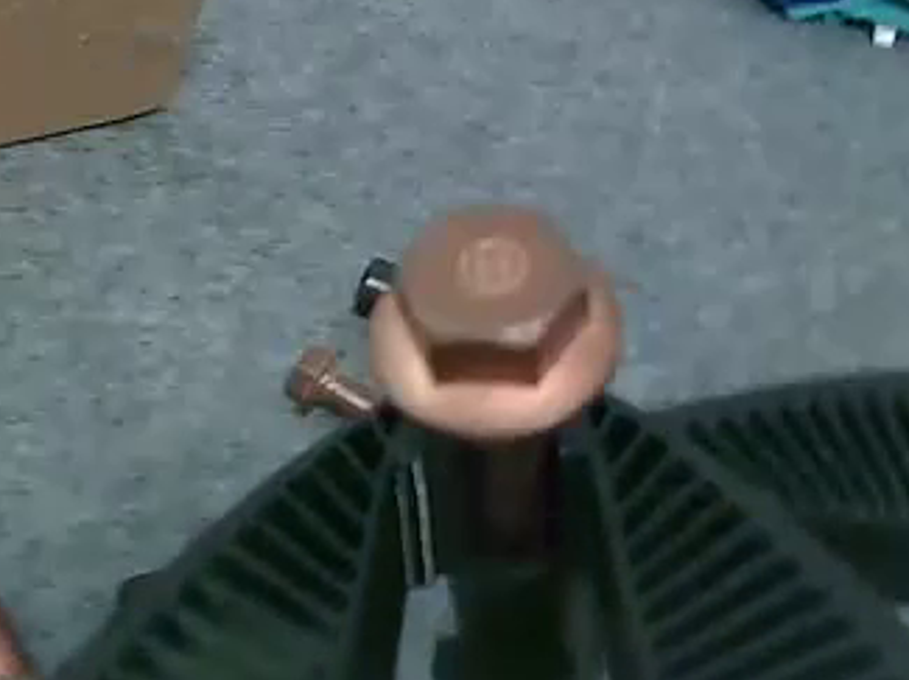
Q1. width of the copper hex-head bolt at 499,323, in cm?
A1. 2.0 centimetres

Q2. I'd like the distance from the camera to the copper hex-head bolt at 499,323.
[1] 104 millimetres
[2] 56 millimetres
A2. [1] 104 millimetres

